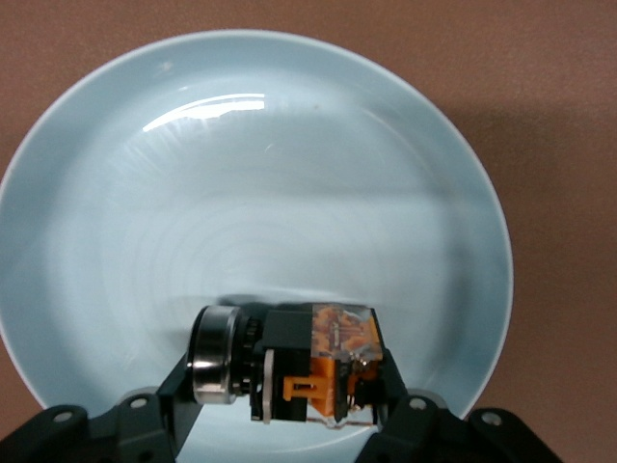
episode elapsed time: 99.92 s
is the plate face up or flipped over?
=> face up
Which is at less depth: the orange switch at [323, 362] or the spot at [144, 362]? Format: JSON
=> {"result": "orange switch at [323, 362]"}
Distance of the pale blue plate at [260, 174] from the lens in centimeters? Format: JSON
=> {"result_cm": 13.5}
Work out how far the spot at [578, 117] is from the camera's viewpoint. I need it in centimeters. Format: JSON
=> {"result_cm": 13.4}
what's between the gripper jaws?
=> black and orange part with a silver metal ring
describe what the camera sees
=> A pale blue plate on a brown surface, with a black and orange switch-like part with a silver ring between two black gripper jaws.
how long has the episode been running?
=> 99.92 s
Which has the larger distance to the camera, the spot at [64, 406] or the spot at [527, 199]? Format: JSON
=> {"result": "spot at [527, 199]"}
